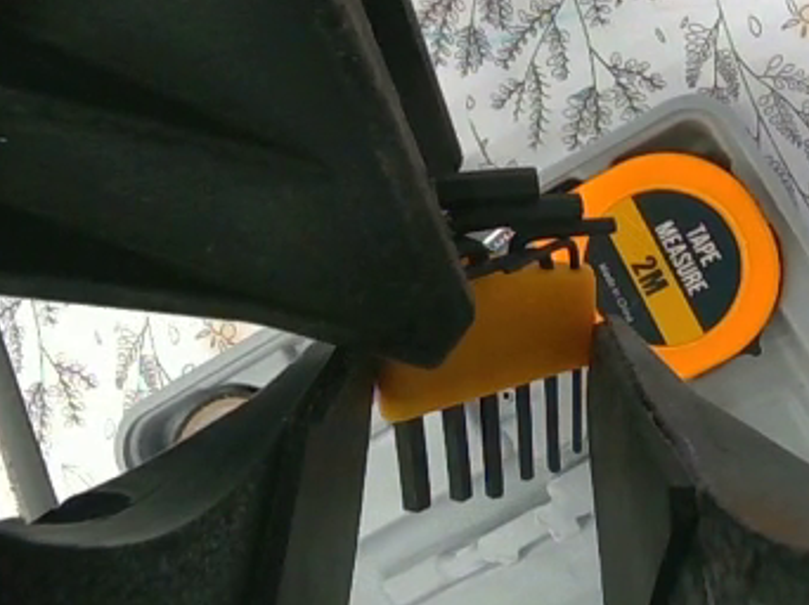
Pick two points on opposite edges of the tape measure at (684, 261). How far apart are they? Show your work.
True size: about 5.7 cm
Edge pixels: (661, 154), (707, 368)
Size in the image = sqrt((707 - 661)^2 + (368 - 154)^2) = 219 px
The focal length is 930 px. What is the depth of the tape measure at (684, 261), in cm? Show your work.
Distance = focal length * true size / size in the image = 930 * 5.7 / 219 = 24.2 cm
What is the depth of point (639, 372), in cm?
11.5
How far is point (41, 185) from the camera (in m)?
0.101
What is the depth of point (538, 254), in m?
0.136
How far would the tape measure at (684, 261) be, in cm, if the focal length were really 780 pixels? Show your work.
Distance = focal length * true size / size in the image = 780 * 5.7 / 219 = 20.3 cm
